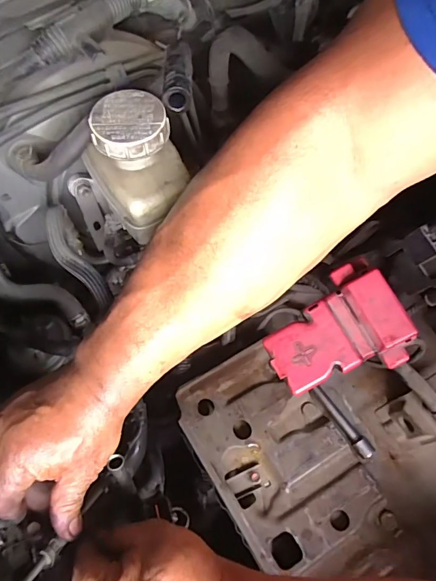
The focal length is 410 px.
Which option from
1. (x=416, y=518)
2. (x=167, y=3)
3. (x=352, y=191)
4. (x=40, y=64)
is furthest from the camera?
(x=416, y=518)

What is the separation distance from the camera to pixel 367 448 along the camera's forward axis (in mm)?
452

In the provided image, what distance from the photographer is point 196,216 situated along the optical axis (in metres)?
0.253

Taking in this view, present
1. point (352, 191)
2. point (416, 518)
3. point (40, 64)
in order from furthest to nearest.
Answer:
point (416, 518) > point (40, 64) > point (352, 191)

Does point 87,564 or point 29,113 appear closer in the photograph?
point 87,564

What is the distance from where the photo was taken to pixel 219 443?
45.3cm

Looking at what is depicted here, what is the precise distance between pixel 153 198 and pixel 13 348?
0.262 m

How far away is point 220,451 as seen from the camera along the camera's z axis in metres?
0.448

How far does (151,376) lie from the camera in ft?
0.948

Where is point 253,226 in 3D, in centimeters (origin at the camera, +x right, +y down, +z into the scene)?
(2.0, -3.7, 24.6)

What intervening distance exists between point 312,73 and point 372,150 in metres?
0.052

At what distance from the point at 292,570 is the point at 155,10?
0.534m

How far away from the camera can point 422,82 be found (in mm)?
197

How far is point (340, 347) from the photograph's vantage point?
296 millimetres

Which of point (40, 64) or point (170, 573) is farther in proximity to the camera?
point (40, 64)

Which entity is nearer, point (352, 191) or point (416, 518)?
point (352, 191)

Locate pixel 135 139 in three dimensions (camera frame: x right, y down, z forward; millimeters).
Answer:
(-58, -103, 287)

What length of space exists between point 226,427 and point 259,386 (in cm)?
6.4

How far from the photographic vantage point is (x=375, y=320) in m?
0.296

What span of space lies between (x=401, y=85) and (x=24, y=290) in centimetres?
43.6

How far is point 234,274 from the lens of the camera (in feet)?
0.846

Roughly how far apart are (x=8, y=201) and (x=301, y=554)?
45.3 cm

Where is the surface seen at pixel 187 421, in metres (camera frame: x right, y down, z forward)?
(-0.035, 0.151, 0.462)
